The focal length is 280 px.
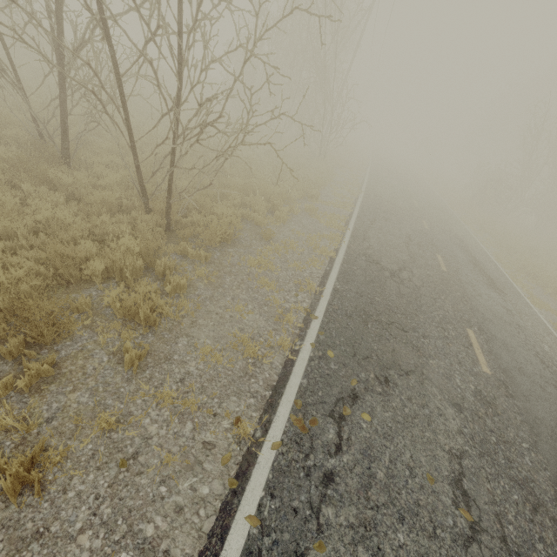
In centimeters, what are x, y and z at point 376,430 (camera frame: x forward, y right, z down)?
(391, 138, 213)

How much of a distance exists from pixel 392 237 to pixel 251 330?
843 cm

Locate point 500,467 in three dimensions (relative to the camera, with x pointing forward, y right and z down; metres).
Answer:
(4.01, 3.20, 2.73)

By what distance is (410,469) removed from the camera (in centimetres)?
359

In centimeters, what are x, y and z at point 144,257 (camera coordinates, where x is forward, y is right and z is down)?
(534, -258, -41)

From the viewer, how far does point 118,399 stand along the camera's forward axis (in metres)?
3.38

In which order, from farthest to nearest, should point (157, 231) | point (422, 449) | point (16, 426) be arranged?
point (157, 231) > point (422, 449) > point (16, 426)

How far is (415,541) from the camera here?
2.96 m

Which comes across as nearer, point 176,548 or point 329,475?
point 176,548

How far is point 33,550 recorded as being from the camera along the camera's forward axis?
7.45ft

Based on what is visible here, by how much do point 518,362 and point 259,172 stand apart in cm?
1049

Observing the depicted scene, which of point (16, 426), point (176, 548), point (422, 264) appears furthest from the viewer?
point (422, 264)

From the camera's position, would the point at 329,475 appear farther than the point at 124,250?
No

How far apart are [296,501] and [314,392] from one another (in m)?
1.40

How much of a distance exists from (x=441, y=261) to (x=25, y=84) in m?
17.6

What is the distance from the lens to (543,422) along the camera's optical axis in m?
5.11

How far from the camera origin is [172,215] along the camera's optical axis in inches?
279

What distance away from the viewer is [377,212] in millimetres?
13703

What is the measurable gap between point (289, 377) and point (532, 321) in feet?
30.4

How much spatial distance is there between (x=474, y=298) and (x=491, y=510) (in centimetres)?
673

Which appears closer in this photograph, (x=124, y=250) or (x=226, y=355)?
(x=226, y=355)

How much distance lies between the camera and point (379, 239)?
34.6ft

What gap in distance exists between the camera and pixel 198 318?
4.84 metres
